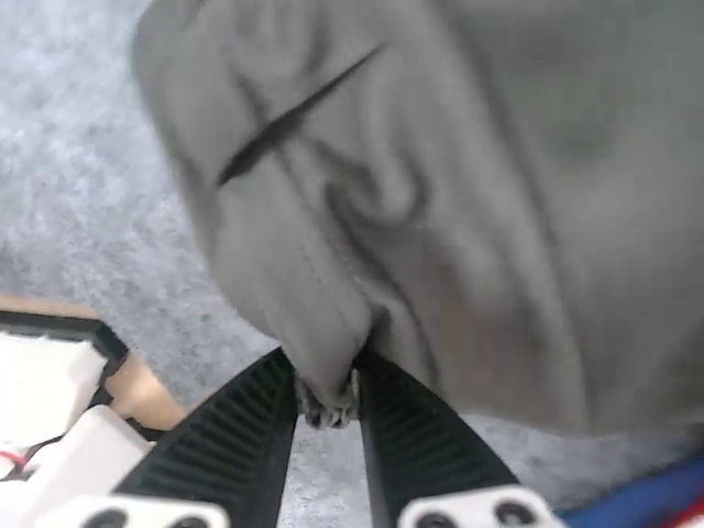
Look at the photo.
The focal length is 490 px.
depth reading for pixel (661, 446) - 0.153 m
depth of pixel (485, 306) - 0.129 m
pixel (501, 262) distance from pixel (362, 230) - 0.035 m
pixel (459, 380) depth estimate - 0.142 m
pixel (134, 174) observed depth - 0.131 m
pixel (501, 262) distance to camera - 0.123 m
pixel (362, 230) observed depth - 0.125 m
